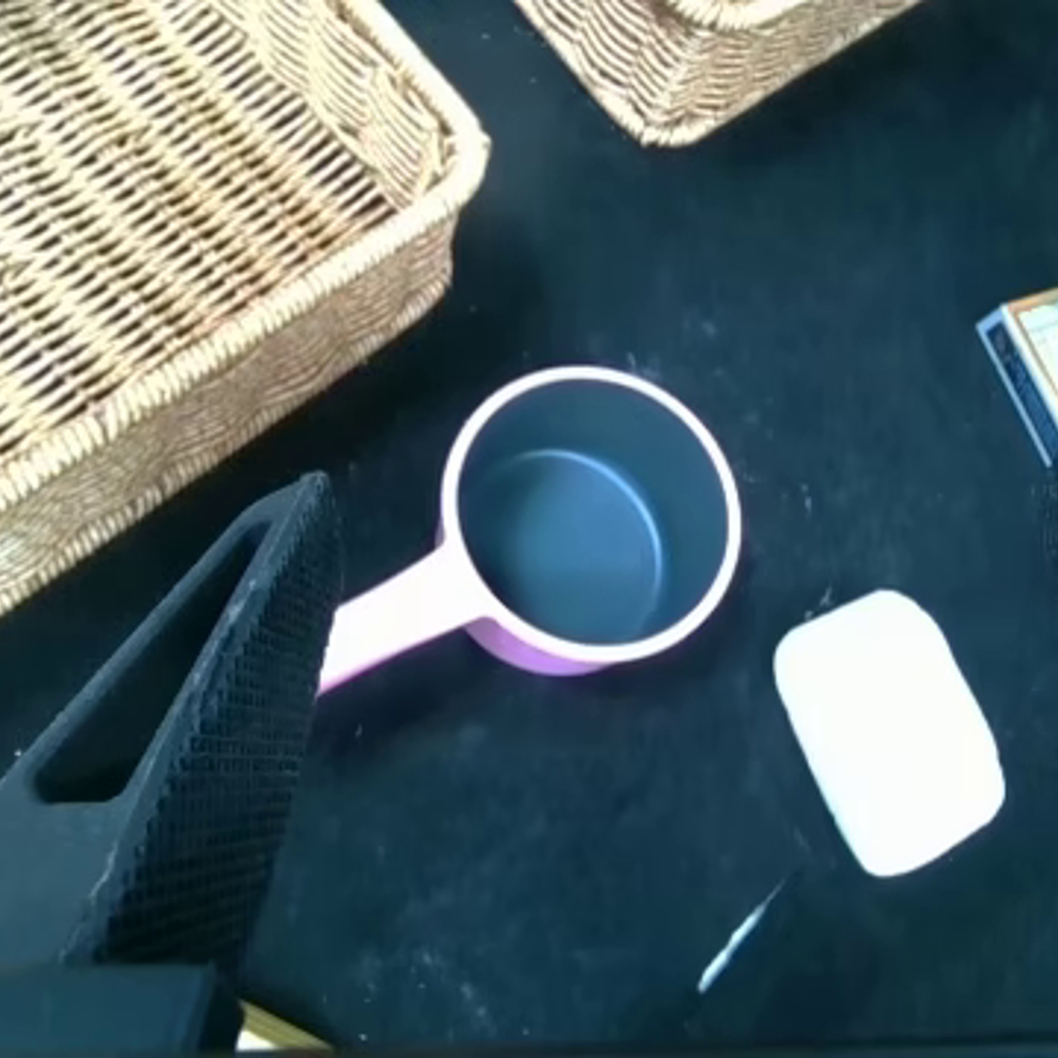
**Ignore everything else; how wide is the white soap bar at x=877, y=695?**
~2.3in

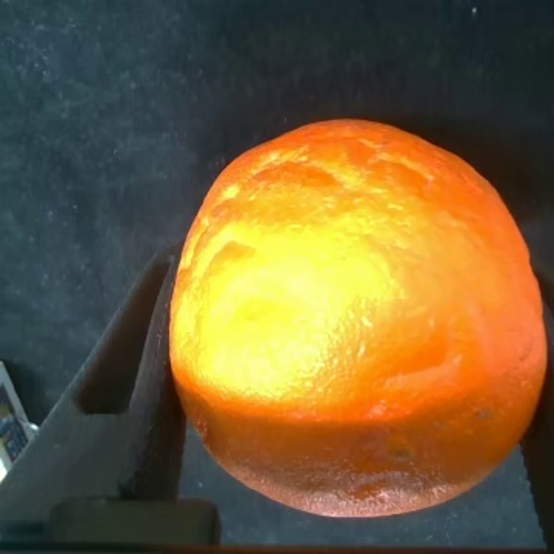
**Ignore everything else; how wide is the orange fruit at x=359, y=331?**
~2.5in

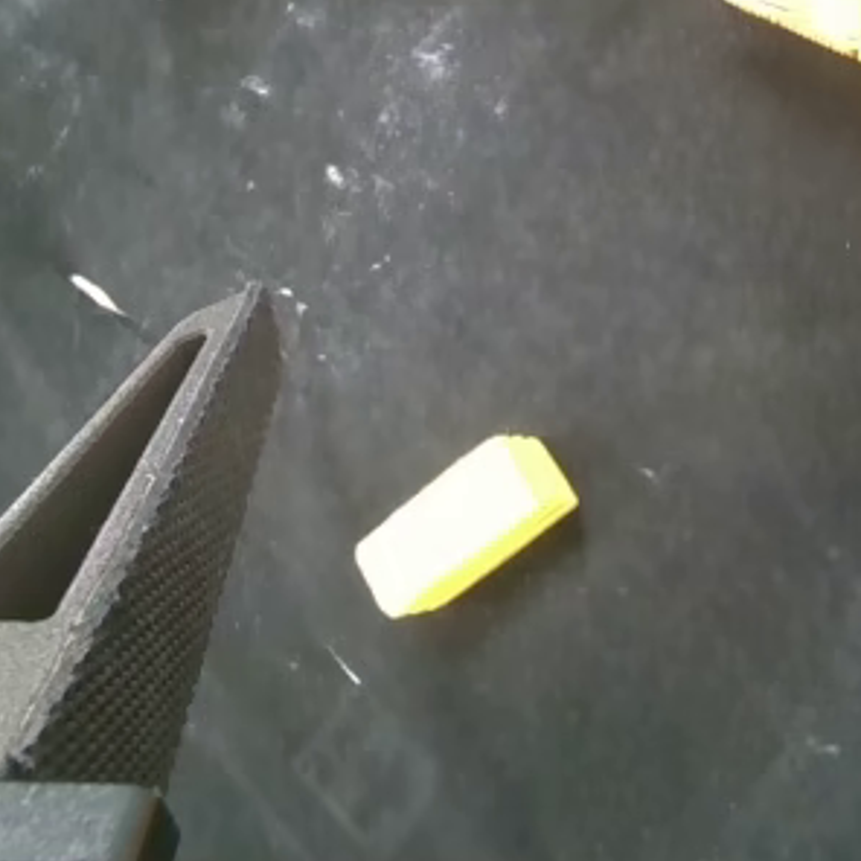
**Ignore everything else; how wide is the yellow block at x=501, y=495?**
~1.3in

